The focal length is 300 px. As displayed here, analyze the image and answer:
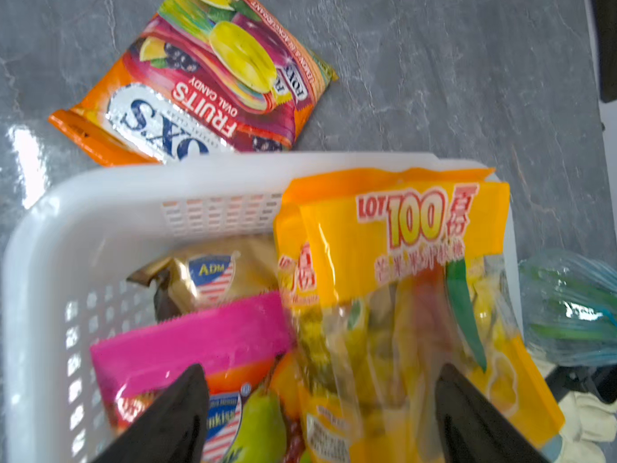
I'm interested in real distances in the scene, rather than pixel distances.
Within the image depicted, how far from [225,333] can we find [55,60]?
20.3 cm

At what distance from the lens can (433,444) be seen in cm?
13.7

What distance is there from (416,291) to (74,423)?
15.2cm

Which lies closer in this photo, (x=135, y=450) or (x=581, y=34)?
(x=135, y=450)

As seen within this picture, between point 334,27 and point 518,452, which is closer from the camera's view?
point 518,452

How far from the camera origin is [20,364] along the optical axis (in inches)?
4.43

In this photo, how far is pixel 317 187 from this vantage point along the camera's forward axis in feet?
0.451

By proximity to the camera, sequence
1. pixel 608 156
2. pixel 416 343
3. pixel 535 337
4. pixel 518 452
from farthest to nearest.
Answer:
pixel 608 156
pixel 535 337
pixel 416 343
pixel 518 452

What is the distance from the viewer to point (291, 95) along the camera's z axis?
228 mm

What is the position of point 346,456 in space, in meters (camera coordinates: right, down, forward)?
(0.016, 0.085, 0.127)

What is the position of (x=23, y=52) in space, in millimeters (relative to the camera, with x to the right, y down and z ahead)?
(-183, -108, 193)

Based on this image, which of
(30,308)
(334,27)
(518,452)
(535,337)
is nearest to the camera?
(518,452)

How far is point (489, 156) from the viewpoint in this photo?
0.329 meters

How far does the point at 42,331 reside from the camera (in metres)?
0.116

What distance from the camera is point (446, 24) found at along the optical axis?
0.306 metres

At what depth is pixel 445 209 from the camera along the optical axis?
0.153 meters

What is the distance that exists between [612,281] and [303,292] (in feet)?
1.052

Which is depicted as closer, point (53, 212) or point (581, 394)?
point (53, 212)

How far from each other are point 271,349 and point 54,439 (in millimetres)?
92

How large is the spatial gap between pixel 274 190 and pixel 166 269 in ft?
0.268

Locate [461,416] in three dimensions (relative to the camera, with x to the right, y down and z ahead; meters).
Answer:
(0.041, 0.046, 0.082)

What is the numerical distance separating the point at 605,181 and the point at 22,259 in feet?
1.977

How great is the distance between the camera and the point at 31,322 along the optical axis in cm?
11.4
